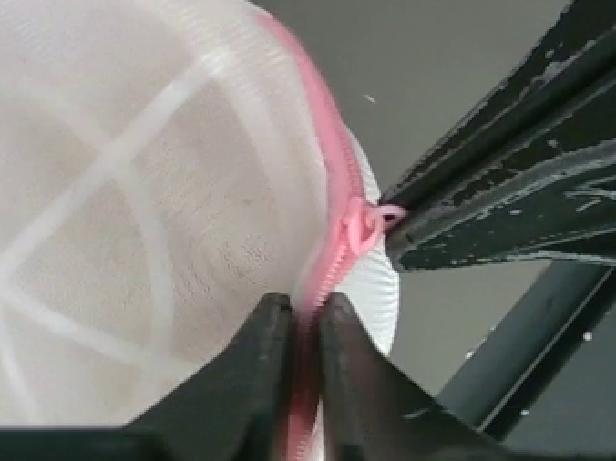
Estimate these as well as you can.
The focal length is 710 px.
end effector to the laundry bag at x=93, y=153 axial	2.4 centimeters
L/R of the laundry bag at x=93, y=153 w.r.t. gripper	left
